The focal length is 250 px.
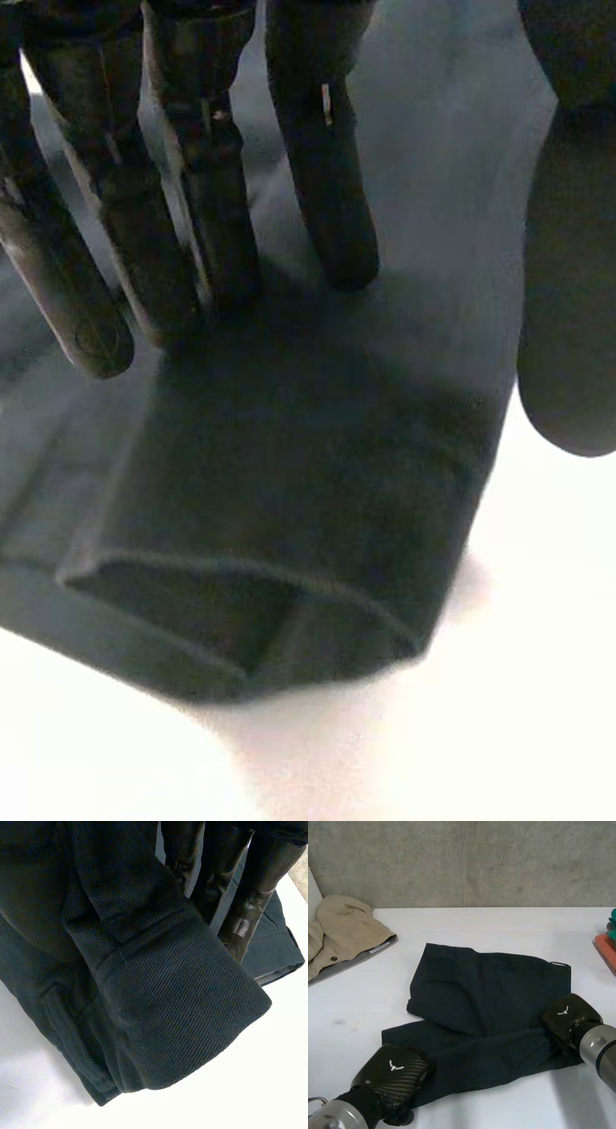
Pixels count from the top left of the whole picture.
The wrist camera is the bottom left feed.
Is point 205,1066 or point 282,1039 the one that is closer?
point 205,1066

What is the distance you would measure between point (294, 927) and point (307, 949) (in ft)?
0.152

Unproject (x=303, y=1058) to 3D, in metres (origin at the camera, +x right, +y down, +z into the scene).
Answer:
(0.174, 0.098, 0.300)

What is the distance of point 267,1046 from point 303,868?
0.535 meters

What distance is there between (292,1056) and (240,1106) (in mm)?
115

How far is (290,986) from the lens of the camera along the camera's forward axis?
0.360 metres

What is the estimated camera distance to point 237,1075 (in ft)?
0.734

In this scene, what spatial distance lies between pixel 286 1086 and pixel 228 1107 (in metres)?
0.094

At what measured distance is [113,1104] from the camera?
151 millimetres

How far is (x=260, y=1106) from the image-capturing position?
0.225 metres

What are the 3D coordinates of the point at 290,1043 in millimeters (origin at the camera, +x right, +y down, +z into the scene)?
(159, 80, 299)

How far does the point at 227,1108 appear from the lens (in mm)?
202

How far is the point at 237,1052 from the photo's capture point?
0.236 metres

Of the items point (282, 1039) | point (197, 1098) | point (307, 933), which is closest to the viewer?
point (197, 1098)

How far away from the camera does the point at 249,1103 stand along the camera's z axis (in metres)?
0.218

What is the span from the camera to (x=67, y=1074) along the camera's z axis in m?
0.143

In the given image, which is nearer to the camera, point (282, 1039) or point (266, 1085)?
point (266, 1085)

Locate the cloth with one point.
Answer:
(185,1007)
